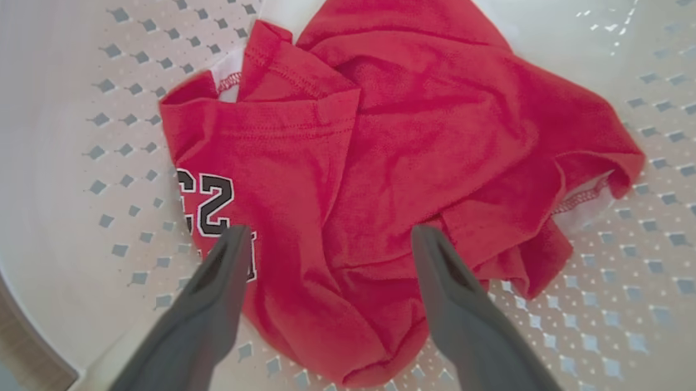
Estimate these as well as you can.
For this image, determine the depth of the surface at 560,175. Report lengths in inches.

about 7.4 inches

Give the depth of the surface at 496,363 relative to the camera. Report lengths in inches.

about 2.7 inches

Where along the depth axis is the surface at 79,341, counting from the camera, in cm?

about 12.9 centimetres

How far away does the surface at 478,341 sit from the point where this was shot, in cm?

about 7.3 centimetres

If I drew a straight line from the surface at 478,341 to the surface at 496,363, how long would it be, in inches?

about 0.2 inches

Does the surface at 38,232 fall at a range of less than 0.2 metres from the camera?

yes

